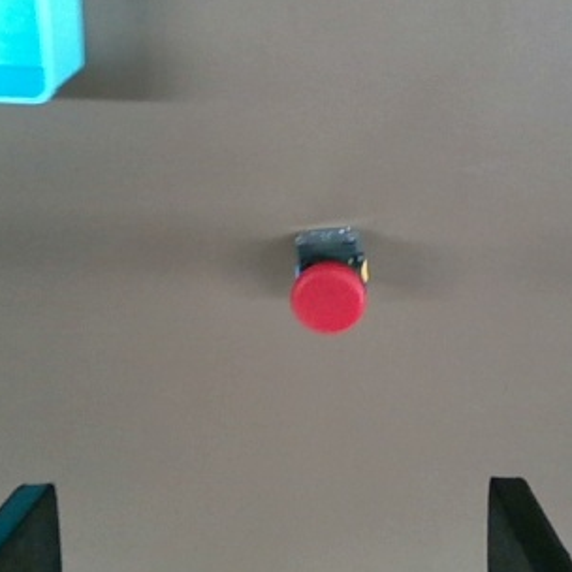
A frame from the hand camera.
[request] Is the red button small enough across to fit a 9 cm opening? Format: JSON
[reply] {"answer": true}
